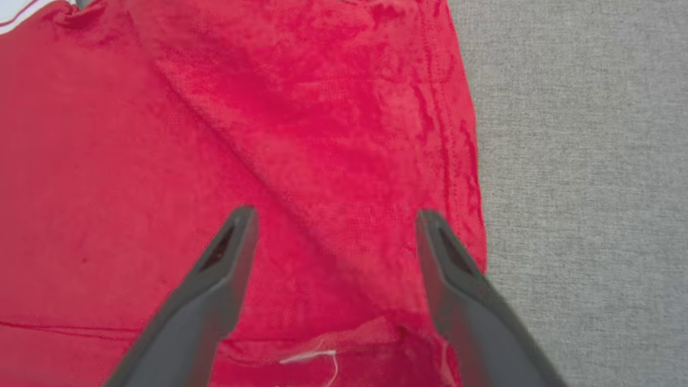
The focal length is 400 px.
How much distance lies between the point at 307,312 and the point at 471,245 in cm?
8.2

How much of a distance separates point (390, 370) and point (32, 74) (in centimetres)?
28.6

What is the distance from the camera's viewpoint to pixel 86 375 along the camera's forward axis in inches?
7.66

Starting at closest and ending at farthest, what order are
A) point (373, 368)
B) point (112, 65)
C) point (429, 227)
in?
point (429, 227)
point (373, 368)
point (112, 65)

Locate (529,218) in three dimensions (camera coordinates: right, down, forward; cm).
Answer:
(8.6, 1.1, 19.1)

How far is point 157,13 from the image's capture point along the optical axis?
0.202 metres

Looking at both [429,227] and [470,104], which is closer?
[429,227]

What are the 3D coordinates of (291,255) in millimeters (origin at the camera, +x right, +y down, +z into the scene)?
(-26, 31, 198)

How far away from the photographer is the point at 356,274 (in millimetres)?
180

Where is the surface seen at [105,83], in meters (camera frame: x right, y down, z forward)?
(-0.149, -0.069, 0.237)

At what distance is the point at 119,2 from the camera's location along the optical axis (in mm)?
244

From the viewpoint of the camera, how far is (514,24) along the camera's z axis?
21.9 centimetres

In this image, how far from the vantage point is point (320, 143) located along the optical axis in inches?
8.11

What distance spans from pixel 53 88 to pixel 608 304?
0.331 m

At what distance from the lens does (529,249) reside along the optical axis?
18.8 centimetres

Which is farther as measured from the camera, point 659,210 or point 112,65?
point 112,65

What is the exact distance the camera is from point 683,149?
19.2cm

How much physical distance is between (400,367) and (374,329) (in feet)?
0.068

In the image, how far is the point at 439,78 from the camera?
209 mm

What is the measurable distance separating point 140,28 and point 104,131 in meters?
0.066

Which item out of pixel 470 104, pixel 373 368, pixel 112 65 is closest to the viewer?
pixel 373 368

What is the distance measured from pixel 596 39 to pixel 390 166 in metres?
0.129

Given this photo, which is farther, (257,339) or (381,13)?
(381,13)
